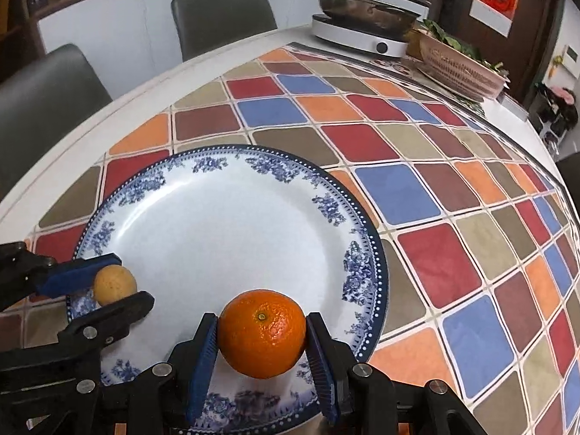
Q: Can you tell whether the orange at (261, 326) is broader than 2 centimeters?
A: yes
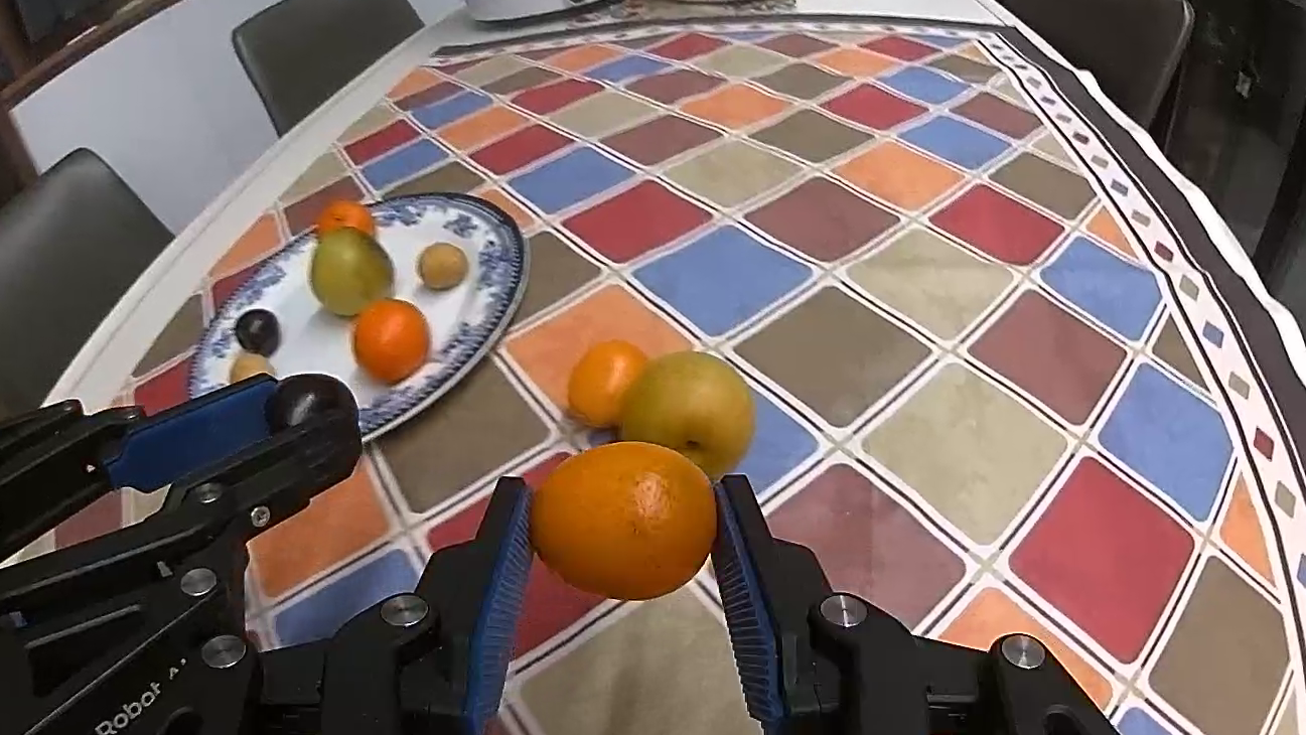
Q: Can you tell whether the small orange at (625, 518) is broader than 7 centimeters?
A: no
